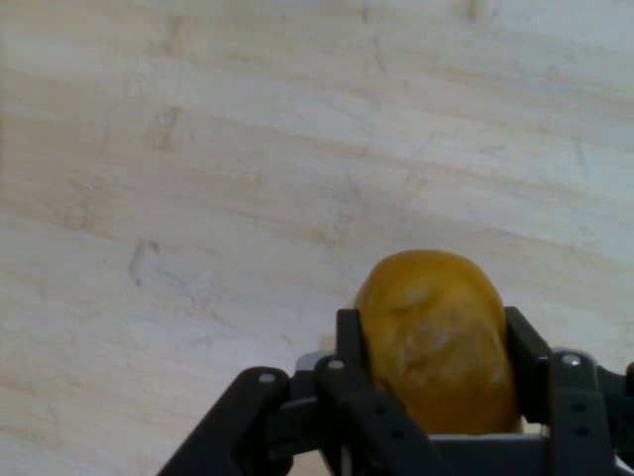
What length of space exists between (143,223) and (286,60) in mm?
107

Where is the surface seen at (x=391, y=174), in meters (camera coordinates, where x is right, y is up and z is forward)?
(0.035, 0.030, 0.282)

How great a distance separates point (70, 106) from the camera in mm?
311

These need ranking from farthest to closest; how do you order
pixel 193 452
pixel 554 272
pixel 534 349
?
pixel 554 272, pixel 534 349, pixel 193 452

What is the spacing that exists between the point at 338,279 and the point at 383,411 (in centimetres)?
16.8

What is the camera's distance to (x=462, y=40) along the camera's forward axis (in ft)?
0.947

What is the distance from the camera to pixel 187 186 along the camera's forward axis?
0.969 ft

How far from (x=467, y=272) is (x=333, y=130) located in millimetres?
141

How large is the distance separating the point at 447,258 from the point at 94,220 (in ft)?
0.638

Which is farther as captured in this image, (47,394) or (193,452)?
(47,394)

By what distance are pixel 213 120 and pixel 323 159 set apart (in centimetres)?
6.0

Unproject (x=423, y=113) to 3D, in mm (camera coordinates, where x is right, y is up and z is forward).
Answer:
(50, 59, 285)

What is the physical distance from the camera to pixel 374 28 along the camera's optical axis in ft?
0.971

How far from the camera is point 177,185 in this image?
296mm

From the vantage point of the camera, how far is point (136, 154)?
0.991 ft

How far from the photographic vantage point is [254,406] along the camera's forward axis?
12.1 centimetres

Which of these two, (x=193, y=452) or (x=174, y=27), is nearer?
(x=193, y=452)

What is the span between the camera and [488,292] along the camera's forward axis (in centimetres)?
16.7

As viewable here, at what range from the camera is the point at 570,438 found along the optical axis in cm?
10.1

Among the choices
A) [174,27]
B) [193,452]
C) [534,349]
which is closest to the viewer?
[193,452]

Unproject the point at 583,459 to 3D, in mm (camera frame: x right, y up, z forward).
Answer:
(42, -35, 96)

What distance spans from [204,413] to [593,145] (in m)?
0.213

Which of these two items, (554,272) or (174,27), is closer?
(554,272)
